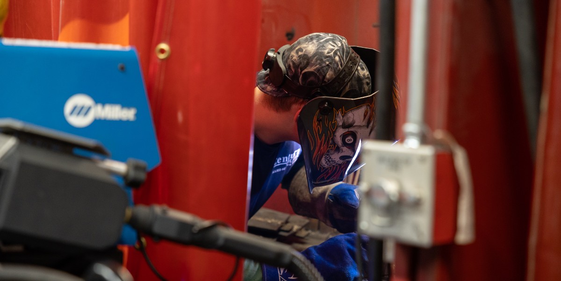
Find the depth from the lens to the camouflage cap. 1.65 m.
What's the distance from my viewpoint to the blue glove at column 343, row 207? 1.87 m.
